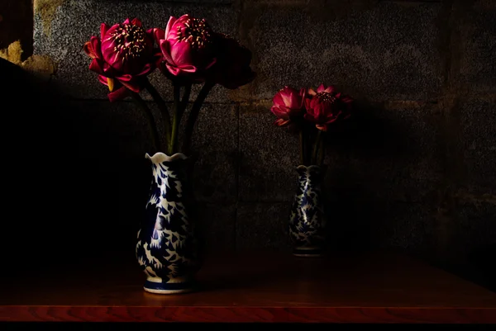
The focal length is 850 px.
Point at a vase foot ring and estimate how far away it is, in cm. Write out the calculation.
Location: (169, 287)
Endpoints: (143, 287), (195, 287)
Size in the image = 195 - 143 = 52 px
Real size ~ 8.3 cm
Distance from the camera = focal length * real size / size in the image = 850 * 8.3 / 52 = 135.7 cm
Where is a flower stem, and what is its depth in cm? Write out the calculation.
Location: (195, 115)
Endpoints: (183, 152), (207, 82)
Size in the image = sqrt((207 - 183)**2 + (152 - 82)**2) = 74 px
Real size ~ 12.0 cm
Distance from the camera = focal length * real size / size in the image = 850 * 12.0 / 74 = 137.8 cm
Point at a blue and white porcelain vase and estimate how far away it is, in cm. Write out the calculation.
Location: (169, 229)
Endpoints: (168, 293), (169, 156)
Size in the image = sqrt((169 - 168)**2 + (293 - 156)**2) = 137 px
Real size ~ 21.8 cm
Distance from the camera = focal length * real size / size in the image = 850 * 21.8 / 137 = 135.3 cm
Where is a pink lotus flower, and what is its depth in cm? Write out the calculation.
Location: (122, 56)
Endpoints: (114, 100), (129, 20)
Size in the image = sqrt((129 - 114)**2 + (100 - 20)**2) = 81 px
Real size ~ 12.4 cm
Distance from the camera = focal length * real size / size in the image = 850 * 12.4 / 81 = 130.1 cm
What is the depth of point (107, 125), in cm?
188.6
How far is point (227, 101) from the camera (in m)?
1.912
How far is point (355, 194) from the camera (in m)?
1.940
